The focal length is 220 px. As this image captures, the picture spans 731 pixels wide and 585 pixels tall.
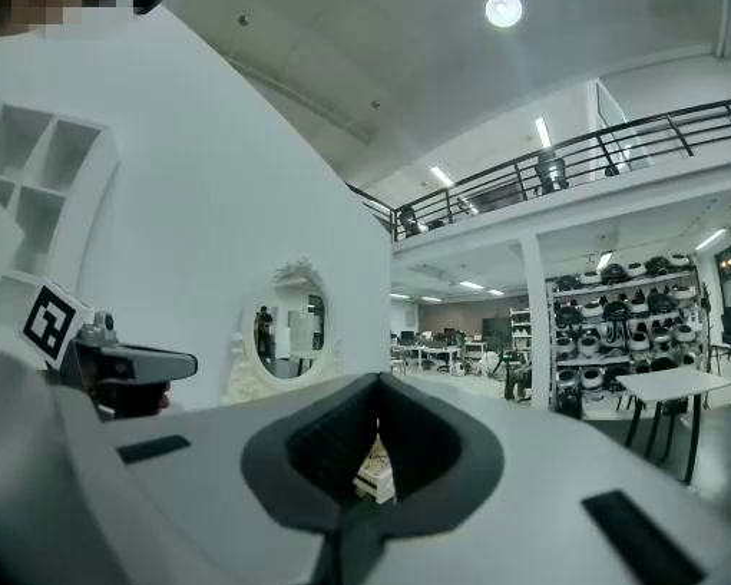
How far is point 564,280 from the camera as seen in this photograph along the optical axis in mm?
2090

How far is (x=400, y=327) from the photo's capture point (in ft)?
21.38

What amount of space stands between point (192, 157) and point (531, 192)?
3.77m

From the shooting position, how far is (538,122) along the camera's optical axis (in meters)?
2.82

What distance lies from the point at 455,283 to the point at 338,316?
4.47 metres

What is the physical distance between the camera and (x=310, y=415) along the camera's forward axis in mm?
71

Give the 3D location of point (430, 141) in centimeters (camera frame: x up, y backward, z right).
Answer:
(331.6, -395.5, 142.2)

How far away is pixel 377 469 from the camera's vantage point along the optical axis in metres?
0.83

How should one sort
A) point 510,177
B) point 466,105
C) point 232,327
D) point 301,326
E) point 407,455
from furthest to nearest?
point 466,105 > point 510,177 > point 301,326 > point 232,327 > point 407,455

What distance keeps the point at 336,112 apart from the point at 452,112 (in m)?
2.46

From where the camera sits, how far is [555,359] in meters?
2.04

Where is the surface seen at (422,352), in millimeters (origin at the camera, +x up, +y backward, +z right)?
(-1865, -6513, 1731)

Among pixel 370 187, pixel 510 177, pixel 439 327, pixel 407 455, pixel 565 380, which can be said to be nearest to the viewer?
pixel 407 455

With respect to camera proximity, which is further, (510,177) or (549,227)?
(510,177)

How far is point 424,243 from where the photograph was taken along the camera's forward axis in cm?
355.1

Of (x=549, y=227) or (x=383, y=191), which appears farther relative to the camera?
(x=383, y=191)

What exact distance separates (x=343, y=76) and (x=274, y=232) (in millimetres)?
4156

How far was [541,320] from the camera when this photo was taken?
7.087 feet

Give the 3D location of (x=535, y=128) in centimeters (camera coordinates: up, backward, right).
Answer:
(334.9, -297.7, 354.1)

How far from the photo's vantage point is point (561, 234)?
2.19m

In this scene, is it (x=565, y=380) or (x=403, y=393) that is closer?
(x=403, y=393)

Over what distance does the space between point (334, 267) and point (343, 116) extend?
4.42 meters

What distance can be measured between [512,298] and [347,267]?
6106 millimetres
